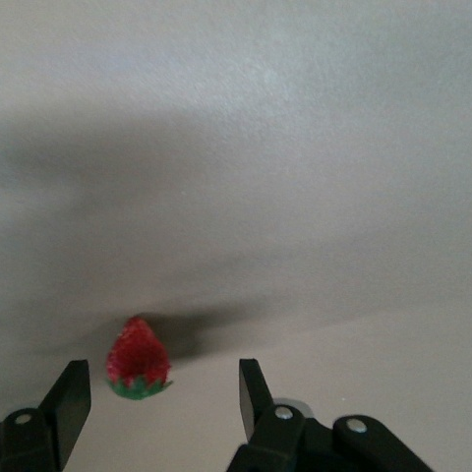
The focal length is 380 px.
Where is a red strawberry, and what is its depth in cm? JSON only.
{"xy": [138, 363], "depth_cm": 17.8}
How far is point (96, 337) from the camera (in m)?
0.196
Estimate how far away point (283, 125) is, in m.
0.172
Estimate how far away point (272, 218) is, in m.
0.185
